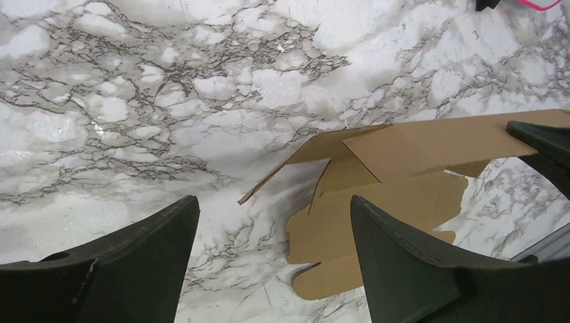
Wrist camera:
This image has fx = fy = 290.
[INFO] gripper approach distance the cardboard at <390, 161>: 31 mm
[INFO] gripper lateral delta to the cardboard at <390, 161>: right 69 mm
